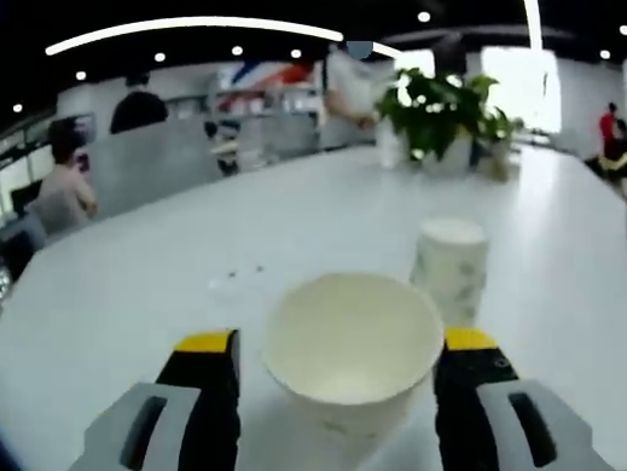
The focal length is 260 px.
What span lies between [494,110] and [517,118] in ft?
12.420

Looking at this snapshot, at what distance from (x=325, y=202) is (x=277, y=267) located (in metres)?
0.236

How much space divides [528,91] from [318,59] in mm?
4927

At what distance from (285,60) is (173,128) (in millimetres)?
5633

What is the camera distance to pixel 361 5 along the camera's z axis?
282.4cm

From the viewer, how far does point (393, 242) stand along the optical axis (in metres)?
0.324

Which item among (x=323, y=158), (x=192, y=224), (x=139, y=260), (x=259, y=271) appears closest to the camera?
(x=259, y=271)

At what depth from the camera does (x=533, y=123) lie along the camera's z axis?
314.7cm

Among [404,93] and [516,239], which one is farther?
[404,93]

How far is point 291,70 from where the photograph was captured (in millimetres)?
5138

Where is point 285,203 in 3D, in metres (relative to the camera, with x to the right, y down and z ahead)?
(-0.057, -0.065, 0.521)

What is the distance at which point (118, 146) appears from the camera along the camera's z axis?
2.032ft

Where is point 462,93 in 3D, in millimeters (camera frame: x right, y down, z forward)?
(342, -327, 457)

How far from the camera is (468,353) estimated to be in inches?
2.80

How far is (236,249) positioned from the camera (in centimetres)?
35.2

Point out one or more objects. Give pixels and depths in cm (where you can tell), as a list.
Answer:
- potted plant (440, 110): 48.3 cm
- white paper cup (354, 377)
- white table (158, 286): 27.7 cm

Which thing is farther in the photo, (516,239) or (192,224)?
(192,224)

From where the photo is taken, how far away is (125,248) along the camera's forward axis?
39.5 centimetres
